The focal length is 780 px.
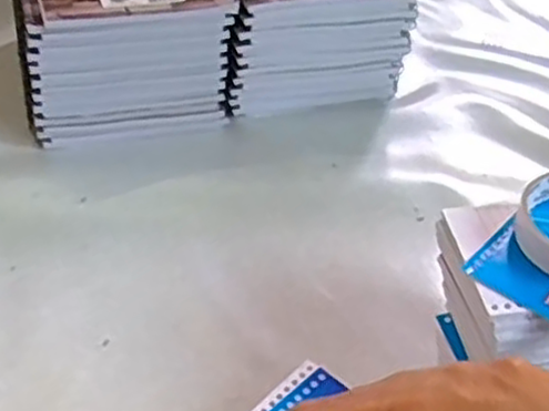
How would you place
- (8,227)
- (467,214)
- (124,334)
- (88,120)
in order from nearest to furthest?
(467,214) → (124,334) → (8,227) → (88,120)

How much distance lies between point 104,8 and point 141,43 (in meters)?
0.040

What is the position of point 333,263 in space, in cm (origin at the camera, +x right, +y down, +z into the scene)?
(4.2, 4.1, 56.3)

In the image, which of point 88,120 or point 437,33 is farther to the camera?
point 437,33

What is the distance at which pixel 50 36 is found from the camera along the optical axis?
1.937ft

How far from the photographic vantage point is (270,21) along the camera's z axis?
630 millimetres

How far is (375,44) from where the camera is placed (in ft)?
2.219

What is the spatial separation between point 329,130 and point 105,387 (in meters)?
0.307

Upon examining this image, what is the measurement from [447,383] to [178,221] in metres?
0.328

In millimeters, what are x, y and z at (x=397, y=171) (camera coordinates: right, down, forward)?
(103, -29, 654)

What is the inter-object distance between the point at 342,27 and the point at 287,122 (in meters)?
0.098

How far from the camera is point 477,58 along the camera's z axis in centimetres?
81.3

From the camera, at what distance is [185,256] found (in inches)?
22.30

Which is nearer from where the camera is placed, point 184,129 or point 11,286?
point 11,286

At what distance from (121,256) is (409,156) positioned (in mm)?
258

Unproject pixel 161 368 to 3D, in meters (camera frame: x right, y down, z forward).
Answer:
(-0.069, 0.100, 0.492)

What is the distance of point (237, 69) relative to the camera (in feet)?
2.145

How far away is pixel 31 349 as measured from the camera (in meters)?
0.496

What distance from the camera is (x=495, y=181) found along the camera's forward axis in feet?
2.091

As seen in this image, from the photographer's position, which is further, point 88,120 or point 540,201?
point 88,120

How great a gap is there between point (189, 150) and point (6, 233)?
6.36 inches

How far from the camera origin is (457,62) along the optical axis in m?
0.813

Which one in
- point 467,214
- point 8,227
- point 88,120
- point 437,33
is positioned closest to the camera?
point 467,214
